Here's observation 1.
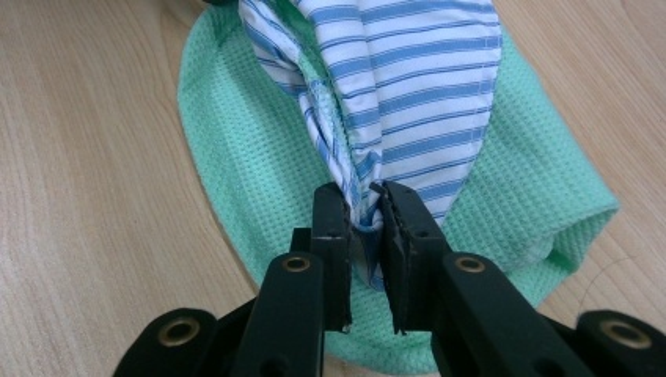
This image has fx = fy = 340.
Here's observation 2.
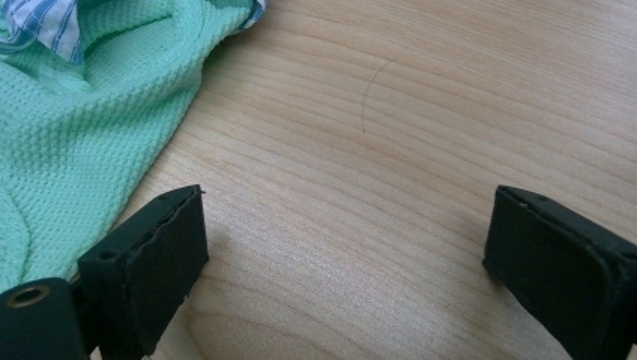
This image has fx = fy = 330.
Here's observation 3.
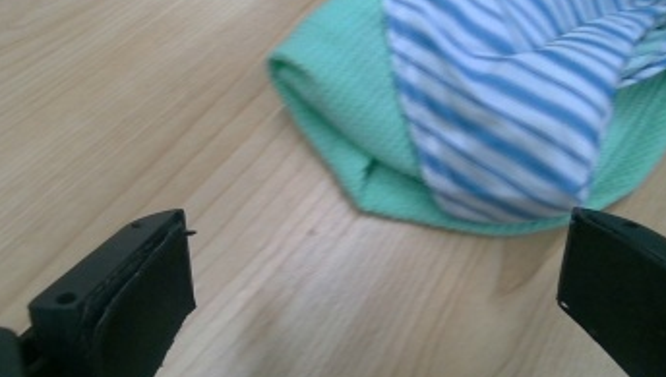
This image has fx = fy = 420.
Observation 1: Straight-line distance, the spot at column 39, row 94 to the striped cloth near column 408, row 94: 140 mm.
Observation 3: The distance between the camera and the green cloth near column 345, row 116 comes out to 148 mm.
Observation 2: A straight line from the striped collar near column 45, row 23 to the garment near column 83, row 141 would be 46 mm long.
